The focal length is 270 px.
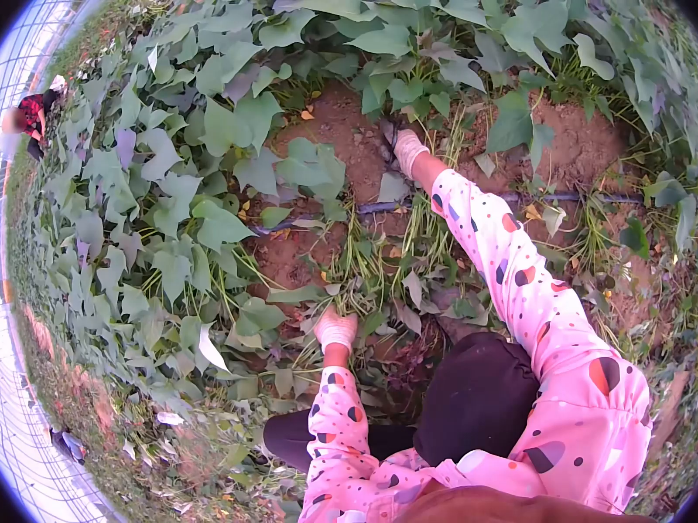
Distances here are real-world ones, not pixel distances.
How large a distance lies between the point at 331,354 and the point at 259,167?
0.372m

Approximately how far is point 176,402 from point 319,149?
737mm

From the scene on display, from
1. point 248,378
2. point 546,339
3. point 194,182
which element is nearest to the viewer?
point 546,339

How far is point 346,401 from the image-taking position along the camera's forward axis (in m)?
0.439

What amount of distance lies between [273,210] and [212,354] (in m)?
0.312

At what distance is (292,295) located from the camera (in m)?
0.530

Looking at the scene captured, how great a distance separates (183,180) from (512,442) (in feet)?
1.604

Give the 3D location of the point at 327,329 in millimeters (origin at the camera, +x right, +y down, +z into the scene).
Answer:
(-45, 144, 552)

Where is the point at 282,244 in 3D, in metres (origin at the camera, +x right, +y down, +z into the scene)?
(-0.163, -0.042, 0.647)

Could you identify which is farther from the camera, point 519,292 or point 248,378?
point 248,378

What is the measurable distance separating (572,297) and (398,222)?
0.402 m

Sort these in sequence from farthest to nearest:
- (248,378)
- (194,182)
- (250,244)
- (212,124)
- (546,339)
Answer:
(250,244), (248,378), (194,182), (212,124), (546,339)

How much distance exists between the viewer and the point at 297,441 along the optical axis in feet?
1.634

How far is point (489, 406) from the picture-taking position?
0.155m

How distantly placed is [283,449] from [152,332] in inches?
15.12

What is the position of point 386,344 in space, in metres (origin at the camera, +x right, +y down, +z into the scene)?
(0.087, 0.193, 0.601)

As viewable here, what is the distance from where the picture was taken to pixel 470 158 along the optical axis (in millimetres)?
520

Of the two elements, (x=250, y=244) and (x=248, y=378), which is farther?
(x=250, y=244)

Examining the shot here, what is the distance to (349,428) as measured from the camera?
400mm

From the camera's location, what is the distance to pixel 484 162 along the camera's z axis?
0.499 meters

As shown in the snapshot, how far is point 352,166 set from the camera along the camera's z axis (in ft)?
1.897

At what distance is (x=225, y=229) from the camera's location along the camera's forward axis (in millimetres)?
371

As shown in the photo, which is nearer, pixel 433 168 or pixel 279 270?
pixel 433 168
